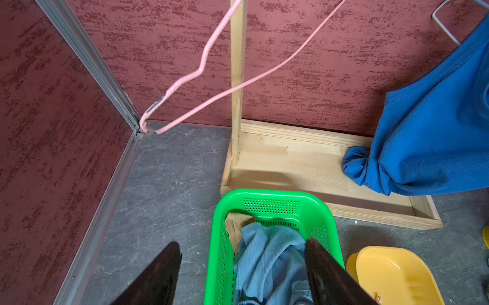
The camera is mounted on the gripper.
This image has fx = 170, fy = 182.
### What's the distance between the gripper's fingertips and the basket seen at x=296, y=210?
38.3 cm.

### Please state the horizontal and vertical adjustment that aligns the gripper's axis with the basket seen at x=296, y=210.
13.8 cm right; 23.8 cm down.

